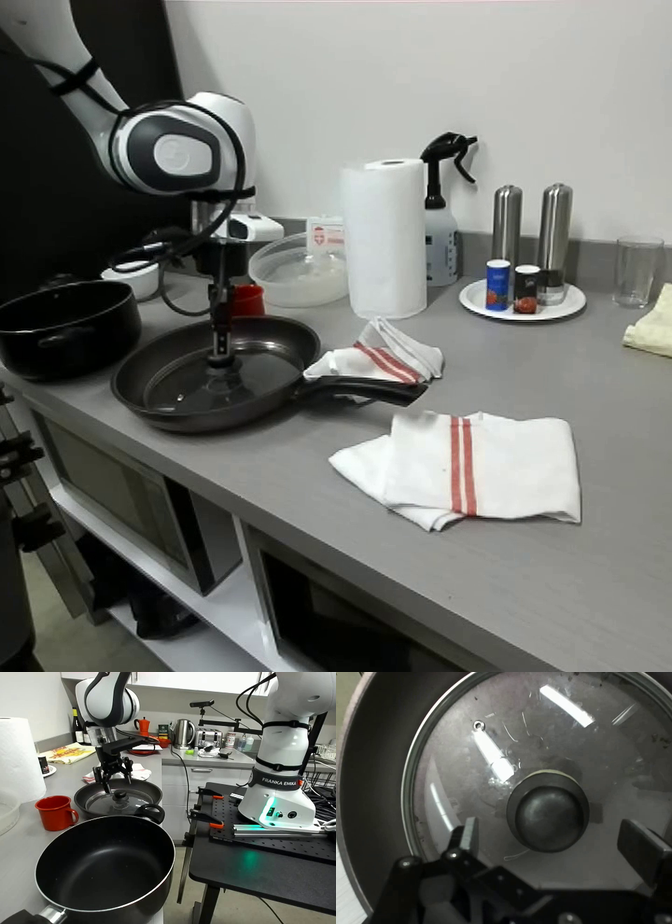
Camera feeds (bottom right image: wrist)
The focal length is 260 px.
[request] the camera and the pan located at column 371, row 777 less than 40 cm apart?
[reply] Yep.
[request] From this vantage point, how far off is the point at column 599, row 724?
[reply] About 21.9 cm.
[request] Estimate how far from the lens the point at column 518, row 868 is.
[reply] About 24.7 cm.
